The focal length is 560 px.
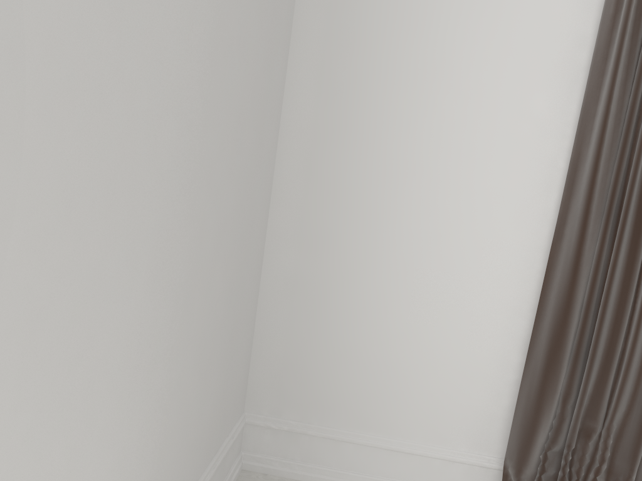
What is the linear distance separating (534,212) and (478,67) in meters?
0.52

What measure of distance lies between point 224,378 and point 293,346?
0.38m

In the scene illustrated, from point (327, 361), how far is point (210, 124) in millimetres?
1076

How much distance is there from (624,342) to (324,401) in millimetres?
1027

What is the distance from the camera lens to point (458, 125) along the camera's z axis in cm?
190

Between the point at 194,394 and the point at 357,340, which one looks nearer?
the point at 194,394

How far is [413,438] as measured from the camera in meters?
2.00

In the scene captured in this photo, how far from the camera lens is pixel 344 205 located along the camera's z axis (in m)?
1.97

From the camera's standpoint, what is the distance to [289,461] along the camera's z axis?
206 centimetres

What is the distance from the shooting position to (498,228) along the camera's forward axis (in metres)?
1.91

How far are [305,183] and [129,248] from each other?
1.10m

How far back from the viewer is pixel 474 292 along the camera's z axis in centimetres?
194

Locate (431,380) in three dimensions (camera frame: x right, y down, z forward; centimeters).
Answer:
(39, 50, 198)

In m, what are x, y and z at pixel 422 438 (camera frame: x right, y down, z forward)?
(0.36, 0.71, 2.00)

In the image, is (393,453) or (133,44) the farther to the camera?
(393,453)

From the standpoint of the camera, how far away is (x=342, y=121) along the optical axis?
194cm

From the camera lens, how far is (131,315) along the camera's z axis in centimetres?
97

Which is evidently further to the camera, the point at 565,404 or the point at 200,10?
the point at 565,404

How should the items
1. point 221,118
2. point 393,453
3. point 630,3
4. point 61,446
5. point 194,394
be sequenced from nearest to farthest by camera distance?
point 61,446 → point 221,118 → point 194,394 → point 630,3 → point 393,453

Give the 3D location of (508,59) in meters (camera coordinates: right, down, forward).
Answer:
(0.63, -0.61, 1.86)

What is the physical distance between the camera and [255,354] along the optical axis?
6.72 ft

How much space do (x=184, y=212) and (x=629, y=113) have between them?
4.59 ft

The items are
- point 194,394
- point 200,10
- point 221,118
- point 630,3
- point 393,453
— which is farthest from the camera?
point 393,453
